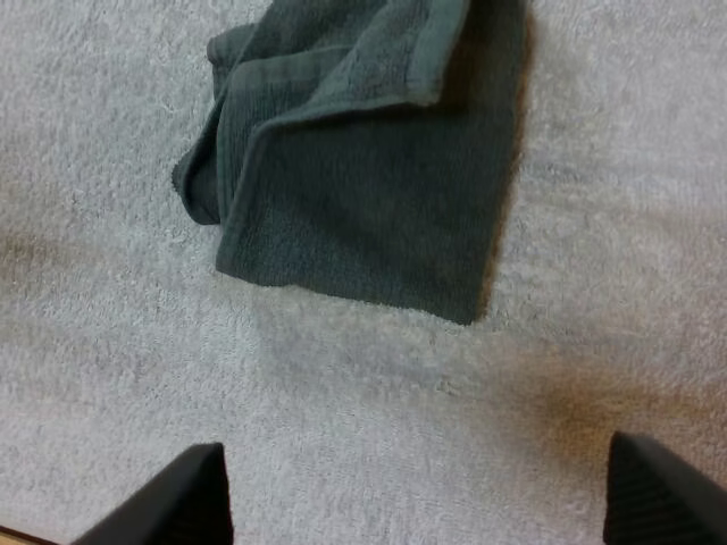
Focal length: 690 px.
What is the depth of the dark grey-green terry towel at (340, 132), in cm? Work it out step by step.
Real size ≈ 14.5 cm
Endpoints: (213, 108), (509, 164)
Size in the image = √((509 − 213)² + (164 − 108)²) = 301 px
Depth = focal length × real size / size in the image = 690 × 14.5 / 301 = 33.2 cm
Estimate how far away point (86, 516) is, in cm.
35.5
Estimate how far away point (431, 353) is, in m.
0.305
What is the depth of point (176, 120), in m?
0.354
